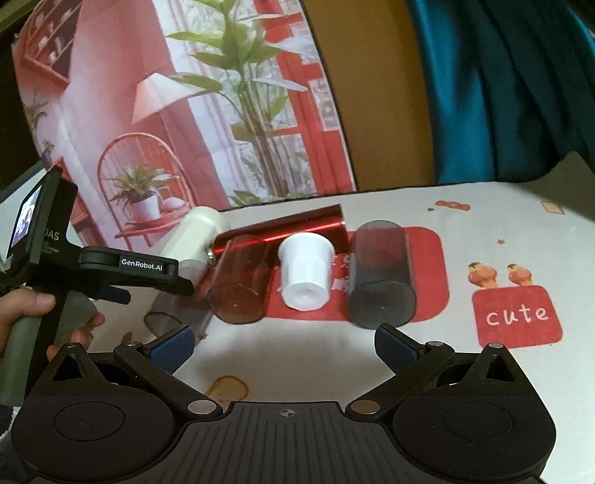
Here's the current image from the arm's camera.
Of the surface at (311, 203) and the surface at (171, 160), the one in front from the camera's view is the surface at (311, 203).
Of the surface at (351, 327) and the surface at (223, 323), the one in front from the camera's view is the surface at (351, 327).
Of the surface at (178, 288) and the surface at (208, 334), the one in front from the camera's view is the surface at (178, 288).
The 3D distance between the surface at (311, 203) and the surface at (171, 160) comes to 0.527 m.
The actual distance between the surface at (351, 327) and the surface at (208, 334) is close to 0.166 m.
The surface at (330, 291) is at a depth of 0.281 m.
